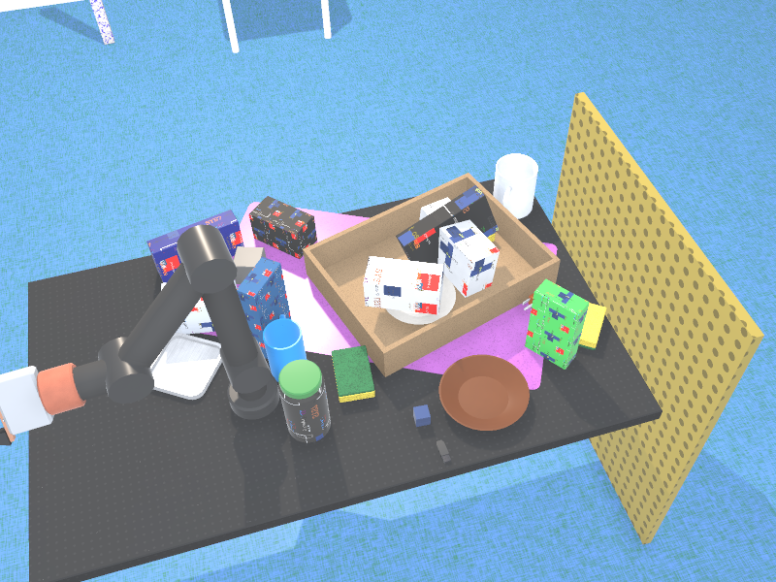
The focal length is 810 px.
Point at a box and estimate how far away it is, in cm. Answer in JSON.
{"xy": [465, 253], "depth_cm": 148.3}
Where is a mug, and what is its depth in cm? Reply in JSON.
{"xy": [283, 338], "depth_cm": 147.6}
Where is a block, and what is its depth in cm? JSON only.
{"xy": [421, 415], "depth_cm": 139.8}
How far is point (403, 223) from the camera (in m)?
1.694
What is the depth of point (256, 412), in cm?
141.2
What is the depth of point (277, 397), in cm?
144.0
